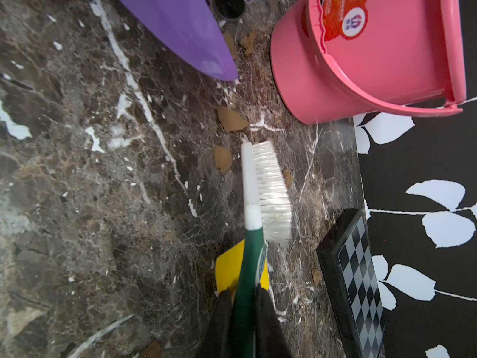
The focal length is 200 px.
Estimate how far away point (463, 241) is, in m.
0.42
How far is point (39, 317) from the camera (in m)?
0.12
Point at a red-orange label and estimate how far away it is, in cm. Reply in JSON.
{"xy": [345, 18], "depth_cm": 19.8}
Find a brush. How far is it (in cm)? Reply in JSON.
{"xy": [267, 202], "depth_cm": 12.1}
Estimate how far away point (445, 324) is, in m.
0.46
